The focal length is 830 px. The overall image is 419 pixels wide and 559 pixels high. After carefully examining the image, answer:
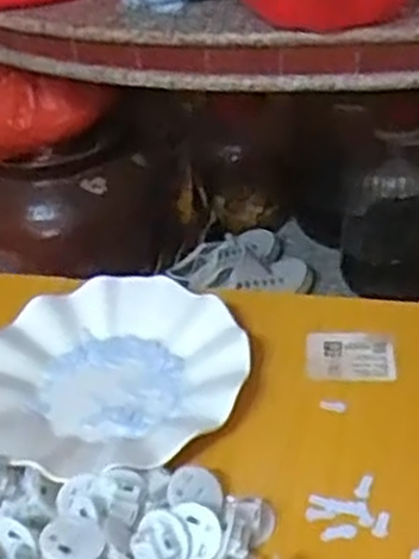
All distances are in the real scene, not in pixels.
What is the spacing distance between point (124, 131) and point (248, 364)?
1045 millimetres

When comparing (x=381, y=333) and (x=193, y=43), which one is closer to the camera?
(x=381, y=333)

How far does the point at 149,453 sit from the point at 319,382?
12.6 cm

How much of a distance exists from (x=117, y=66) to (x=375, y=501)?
597mm

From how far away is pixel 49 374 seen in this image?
1.887 feet

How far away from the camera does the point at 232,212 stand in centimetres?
147.2

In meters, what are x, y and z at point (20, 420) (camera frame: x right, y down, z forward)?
(-0.123, 0.091, 0.537)

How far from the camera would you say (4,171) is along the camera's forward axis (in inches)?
47.18

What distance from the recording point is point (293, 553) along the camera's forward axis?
445 millimetres

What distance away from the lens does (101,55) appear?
90.6 cm

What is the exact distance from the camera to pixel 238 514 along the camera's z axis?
445mm

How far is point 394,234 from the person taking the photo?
124.3cm

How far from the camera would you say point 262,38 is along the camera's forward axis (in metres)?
0.84

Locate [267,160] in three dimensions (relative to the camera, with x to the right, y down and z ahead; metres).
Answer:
(0.100, -0.206, 1.453)

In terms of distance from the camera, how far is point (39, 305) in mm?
611

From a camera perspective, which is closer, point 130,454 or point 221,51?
point 130,454

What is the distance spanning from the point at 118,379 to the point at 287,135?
35.74 inches

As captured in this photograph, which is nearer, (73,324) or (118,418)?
(118,418)

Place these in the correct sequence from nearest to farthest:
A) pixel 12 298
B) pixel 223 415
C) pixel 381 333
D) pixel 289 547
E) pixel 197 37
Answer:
pixel 289 547
pixel 223 415
pixel 381 333
pixel 12 298
pixel 197 37

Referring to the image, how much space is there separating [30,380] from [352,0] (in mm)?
468

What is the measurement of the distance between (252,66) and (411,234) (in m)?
0.50

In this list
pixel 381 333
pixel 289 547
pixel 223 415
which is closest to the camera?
pixel 289 547

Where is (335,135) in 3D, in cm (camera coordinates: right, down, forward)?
(20.4, -23.4, 136.3)
